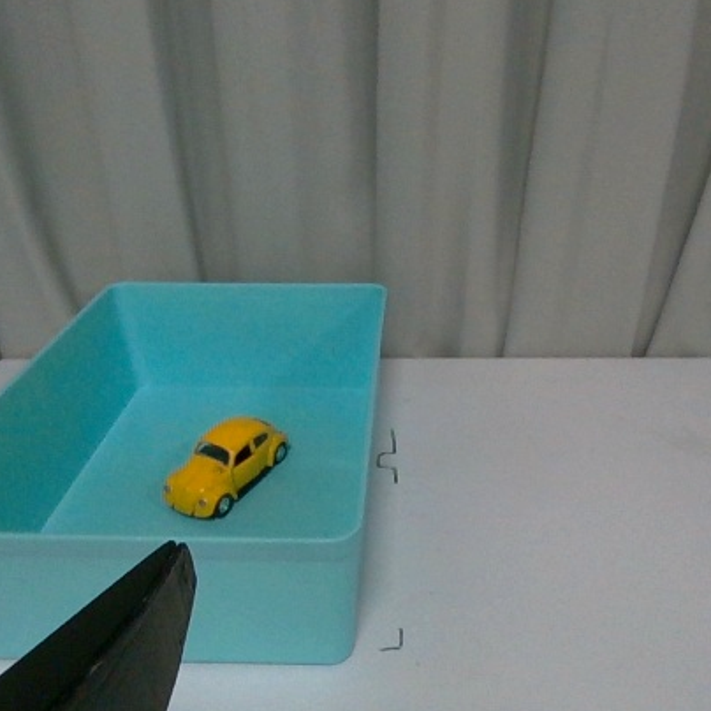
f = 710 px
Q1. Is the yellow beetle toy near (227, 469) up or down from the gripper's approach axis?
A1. down

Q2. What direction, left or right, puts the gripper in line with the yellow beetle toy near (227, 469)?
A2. left

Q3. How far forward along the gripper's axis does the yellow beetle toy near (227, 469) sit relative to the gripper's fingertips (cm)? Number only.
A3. 30.5

